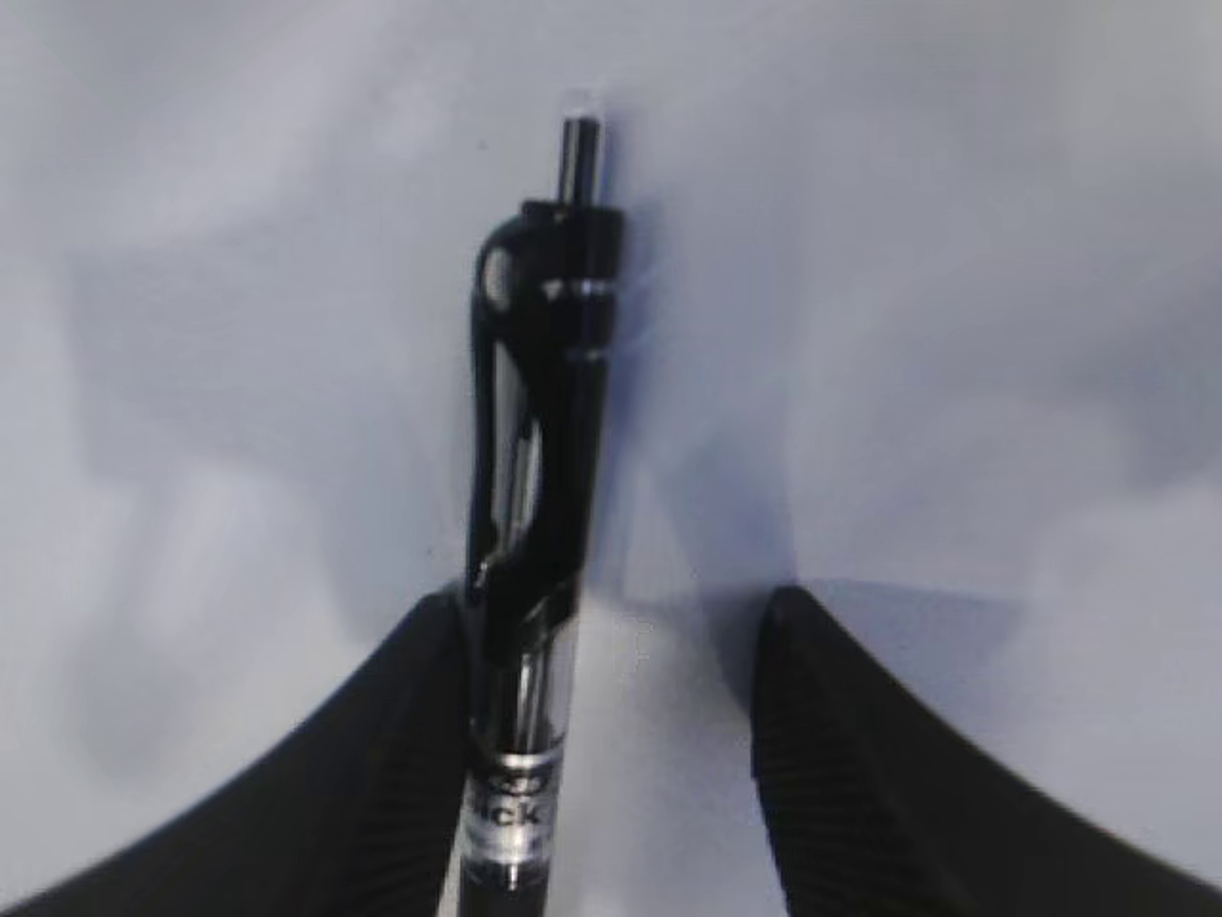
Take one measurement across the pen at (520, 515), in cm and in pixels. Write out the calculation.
Physical size ≈ 1.4 cm
Edge pixels: (471, 511), (587, 521)
Apparent size = √((587 - 471)² + (521 - 511)²) = 116 px
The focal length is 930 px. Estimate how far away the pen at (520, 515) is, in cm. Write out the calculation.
Depth = focal length × physical size / apparent size = 930 × 1.4 / 116 = 11.2 cm
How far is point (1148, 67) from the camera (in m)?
0.103
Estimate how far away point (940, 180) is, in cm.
10.8
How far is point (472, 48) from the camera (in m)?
0.107
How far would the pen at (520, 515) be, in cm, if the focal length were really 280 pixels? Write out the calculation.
Depth = focal length × physical size / apparent size = 280 × 1.4 / 116 = 3.4 cm
